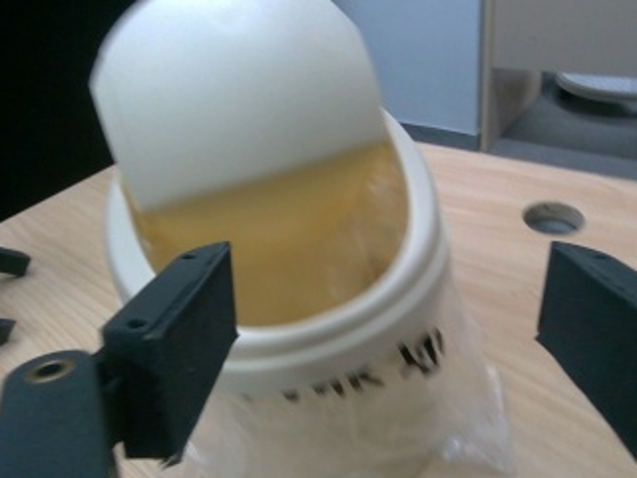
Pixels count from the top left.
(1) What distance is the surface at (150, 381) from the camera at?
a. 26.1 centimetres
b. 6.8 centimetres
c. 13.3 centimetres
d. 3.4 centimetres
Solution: b. 6.8 centimetres
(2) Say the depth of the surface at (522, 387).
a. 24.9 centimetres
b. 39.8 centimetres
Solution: a. 24.9 centimetres
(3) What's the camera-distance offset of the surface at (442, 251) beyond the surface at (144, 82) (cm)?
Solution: 2.2 centimetres
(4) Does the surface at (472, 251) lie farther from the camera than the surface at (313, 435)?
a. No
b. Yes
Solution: b. Yes
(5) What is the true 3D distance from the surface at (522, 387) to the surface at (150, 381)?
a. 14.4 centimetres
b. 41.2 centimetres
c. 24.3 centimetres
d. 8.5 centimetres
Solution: c. 24.3 centimetres
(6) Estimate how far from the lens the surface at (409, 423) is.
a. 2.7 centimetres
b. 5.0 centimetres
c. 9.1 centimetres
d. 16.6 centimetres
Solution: d. 16.6 centimetres
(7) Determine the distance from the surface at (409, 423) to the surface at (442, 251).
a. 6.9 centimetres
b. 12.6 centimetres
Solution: a. 6.9 centimetres
